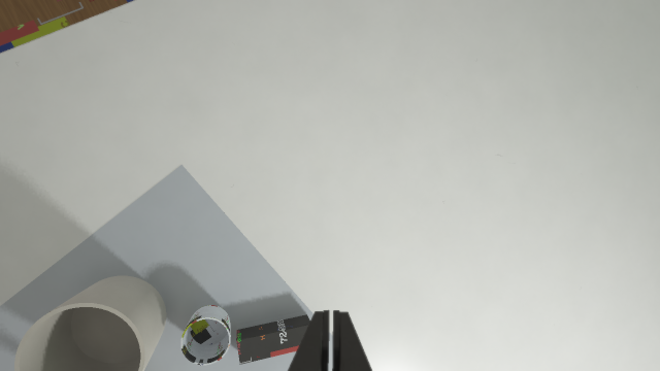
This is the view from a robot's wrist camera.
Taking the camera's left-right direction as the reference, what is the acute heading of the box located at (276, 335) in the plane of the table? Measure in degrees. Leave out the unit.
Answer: 8
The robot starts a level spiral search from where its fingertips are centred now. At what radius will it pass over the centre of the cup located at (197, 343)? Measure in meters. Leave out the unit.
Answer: 0.122
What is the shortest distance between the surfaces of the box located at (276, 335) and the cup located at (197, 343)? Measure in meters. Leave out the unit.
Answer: 0.006
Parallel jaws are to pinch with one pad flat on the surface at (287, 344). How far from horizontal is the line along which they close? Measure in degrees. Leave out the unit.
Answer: 90
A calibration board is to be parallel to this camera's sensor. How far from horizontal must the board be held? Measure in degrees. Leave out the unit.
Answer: 13
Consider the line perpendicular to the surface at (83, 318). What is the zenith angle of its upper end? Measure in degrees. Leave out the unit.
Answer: 0
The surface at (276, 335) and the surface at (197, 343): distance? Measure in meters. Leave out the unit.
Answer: 0.083
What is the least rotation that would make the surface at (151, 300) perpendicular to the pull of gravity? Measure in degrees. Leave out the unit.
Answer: 89
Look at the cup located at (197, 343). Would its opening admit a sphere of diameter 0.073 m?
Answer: nope
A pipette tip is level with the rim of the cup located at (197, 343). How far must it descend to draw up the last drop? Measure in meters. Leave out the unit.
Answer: 0.038
